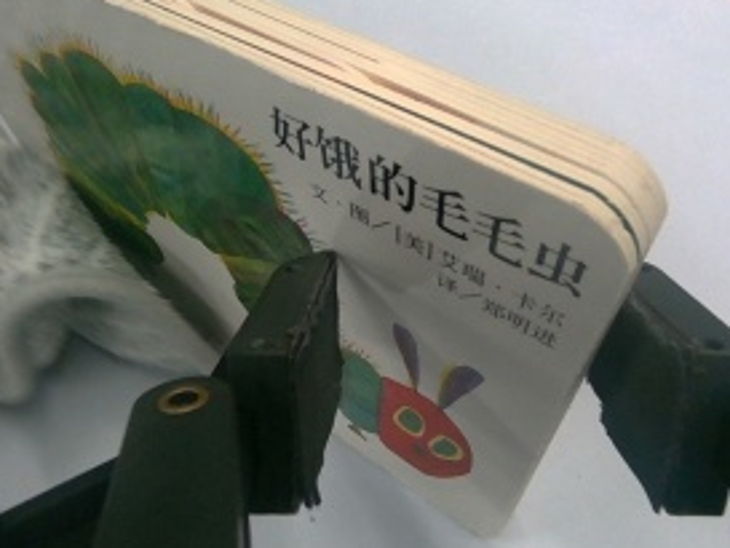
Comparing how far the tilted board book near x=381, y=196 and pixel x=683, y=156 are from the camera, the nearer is the tilted board book near x=381, y=196.
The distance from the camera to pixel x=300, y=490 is 7.4 centimetres.
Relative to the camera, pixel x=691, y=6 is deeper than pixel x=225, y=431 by 24.5 centimetres.
